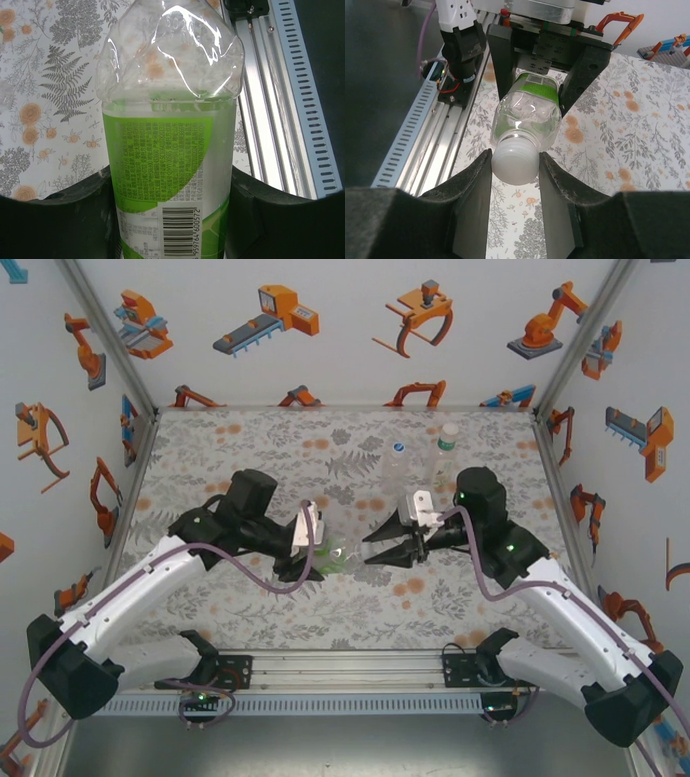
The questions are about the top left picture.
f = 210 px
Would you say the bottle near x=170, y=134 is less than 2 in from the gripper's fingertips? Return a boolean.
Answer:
False
